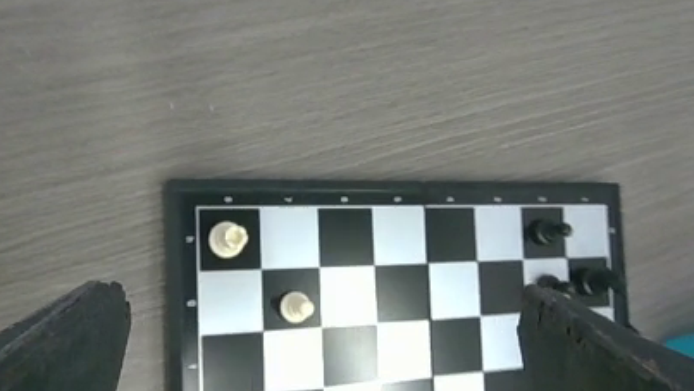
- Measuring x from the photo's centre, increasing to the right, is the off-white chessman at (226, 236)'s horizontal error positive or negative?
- negative
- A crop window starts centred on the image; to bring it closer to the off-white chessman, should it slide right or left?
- left
